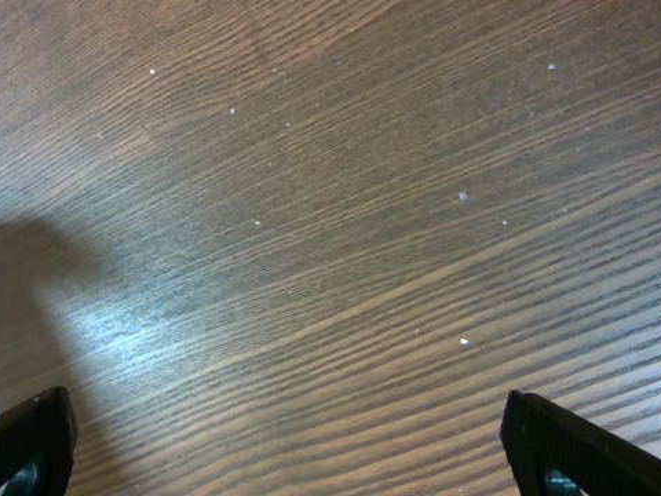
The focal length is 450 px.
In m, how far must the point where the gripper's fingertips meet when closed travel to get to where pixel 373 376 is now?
0.13

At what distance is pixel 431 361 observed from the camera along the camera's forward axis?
216mm

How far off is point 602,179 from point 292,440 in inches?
7.49

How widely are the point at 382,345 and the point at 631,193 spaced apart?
128 millimetres

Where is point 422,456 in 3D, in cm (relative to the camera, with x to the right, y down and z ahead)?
(4.4, 10.1, 21.9)

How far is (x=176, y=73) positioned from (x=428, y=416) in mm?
215

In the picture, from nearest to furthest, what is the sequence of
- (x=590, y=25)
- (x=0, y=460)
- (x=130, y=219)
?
1. (x=0, y=460)
2. (x=590, y=25)
3. (x=130, y=219)

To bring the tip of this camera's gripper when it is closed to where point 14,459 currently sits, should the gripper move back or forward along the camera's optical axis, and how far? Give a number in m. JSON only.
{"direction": "back", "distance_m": 0.024}

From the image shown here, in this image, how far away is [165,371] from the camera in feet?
0.78

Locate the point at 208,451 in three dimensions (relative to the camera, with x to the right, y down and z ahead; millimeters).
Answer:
(-65, 109, 235)

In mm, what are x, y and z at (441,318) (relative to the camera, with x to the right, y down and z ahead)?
(52, 33, 215)

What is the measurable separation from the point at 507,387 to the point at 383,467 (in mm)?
71

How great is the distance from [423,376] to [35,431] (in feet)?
0.57

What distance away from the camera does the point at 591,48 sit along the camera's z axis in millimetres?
201

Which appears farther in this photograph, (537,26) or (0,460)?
(537,26)

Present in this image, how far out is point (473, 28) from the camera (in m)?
0.21

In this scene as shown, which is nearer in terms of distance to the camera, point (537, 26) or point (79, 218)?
point (537, 26)

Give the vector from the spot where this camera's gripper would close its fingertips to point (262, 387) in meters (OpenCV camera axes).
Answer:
(-0.029, 0.038, 0.134)

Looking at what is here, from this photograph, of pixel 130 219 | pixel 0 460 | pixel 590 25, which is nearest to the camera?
pixel 0 460

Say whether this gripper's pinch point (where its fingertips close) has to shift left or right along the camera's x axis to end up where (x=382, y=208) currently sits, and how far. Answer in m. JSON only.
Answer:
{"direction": "right", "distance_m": 0.031}

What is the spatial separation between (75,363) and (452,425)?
0.21m

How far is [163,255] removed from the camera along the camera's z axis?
23.3cm

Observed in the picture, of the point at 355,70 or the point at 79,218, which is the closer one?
the point at 355,70

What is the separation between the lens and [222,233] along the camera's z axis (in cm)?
22.8

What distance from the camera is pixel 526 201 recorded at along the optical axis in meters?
0.21

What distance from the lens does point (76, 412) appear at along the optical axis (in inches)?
9.66

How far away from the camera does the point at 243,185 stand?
22.6 centimetres
